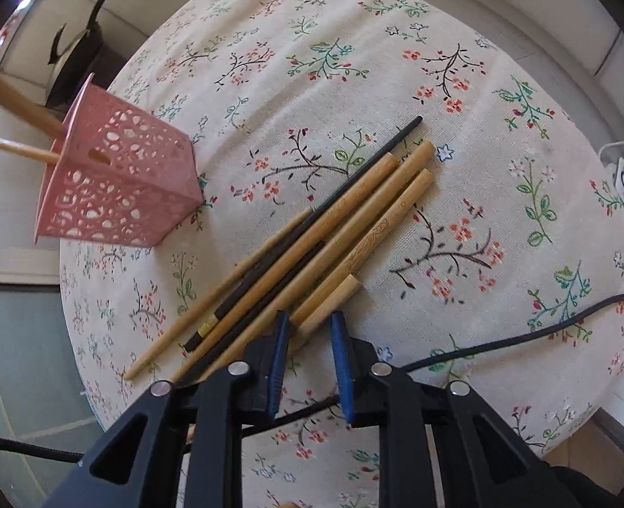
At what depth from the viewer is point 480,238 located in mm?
101

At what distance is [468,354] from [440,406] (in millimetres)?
49

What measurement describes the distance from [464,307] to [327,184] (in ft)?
0.30

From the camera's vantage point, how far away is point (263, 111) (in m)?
0.15

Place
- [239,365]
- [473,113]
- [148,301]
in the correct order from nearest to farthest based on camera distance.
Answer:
1. [239,365]
2. [473,113]
3. [148,301]

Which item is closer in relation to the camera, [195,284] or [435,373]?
[435,373]

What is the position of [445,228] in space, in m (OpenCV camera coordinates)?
(0.062, -0.012, 0.107)

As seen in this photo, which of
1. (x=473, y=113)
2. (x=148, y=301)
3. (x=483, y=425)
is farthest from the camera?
(x=148, y=301)

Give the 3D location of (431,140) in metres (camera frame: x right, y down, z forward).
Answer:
(0.060, -0.057, 0.111)

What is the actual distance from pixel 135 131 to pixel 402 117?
0.15 m

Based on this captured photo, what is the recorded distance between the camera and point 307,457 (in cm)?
12.0

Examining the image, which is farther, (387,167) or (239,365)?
(387,167)

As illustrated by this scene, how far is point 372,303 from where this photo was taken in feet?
0.38

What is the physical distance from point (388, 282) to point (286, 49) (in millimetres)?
175

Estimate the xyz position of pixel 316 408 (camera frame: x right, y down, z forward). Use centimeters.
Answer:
(0.2, 8.3, 12.1)

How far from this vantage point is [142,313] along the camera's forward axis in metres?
0.18

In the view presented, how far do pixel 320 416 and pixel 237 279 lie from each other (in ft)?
0.29

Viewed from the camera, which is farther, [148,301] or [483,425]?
[148,301]

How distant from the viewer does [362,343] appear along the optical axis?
0.10m

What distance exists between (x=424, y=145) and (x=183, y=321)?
0.18 metres

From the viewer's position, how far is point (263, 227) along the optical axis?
13.9cm

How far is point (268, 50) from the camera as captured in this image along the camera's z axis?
152mm

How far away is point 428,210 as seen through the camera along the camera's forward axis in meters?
0.11
